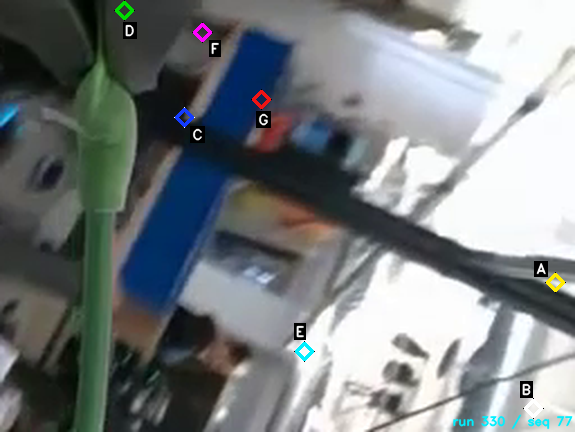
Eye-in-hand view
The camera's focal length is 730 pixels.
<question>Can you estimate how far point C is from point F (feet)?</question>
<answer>I get 7.2 feet.</answer>
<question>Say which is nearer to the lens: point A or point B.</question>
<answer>Point A, by the look of it.</answer>
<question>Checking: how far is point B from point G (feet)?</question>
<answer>7.0 feet</answer>
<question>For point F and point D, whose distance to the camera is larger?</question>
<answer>It would be point F.</answer>
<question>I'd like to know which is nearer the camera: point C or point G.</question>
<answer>Pretty sure it's point C.</answer>
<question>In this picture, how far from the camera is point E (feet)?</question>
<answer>Approximately 17.3 feet.</answer>
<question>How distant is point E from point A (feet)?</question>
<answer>It's about 14.7 feet.</answer>
